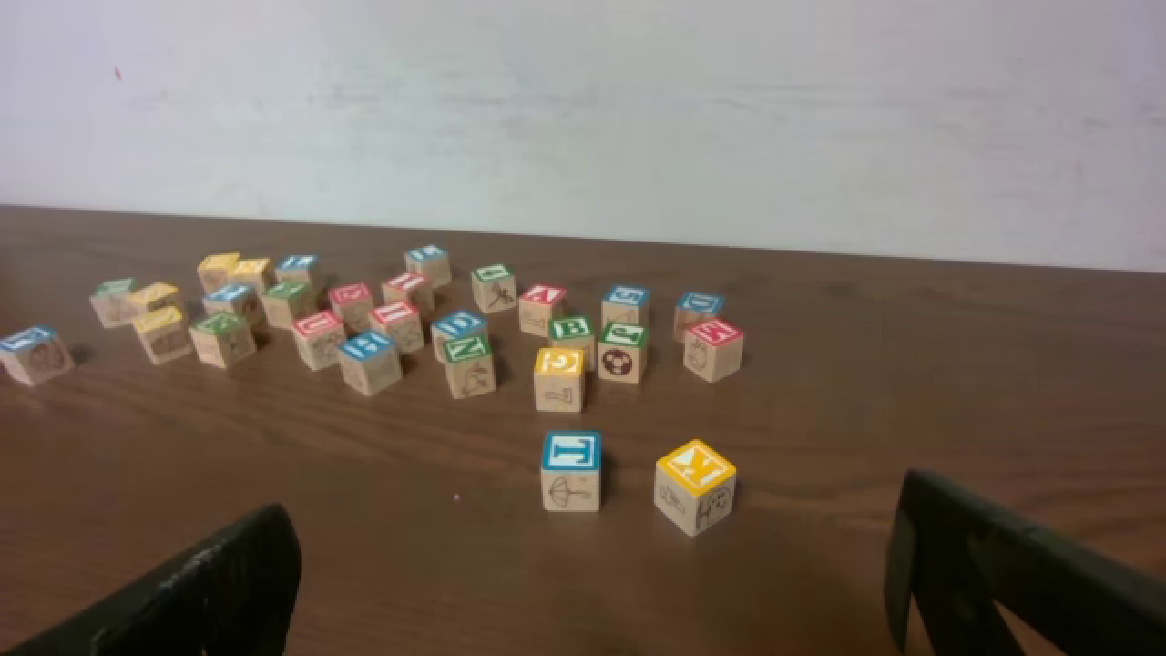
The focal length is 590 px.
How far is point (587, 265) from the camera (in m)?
0.58
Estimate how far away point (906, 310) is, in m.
0.49
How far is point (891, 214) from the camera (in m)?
0.56
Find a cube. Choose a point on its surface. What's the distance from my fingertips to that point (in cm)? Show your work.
Where the fingertips would meet: at (575, 542), depth ≈ 9.5 cm
Cube: at (695, 485), depth ≈ 29.0 cm
Forward = object depth - fingertip depth = 29.0 - 9.5 = 19.5 cm
Right of the fingertips ≈ 5.8 cm
Down from the fingertips ≈ 4.4 cm
Distance = √(forward² + right² + down²) = √(19.5² + 5.8² + 4.4²) = 20.8 cm
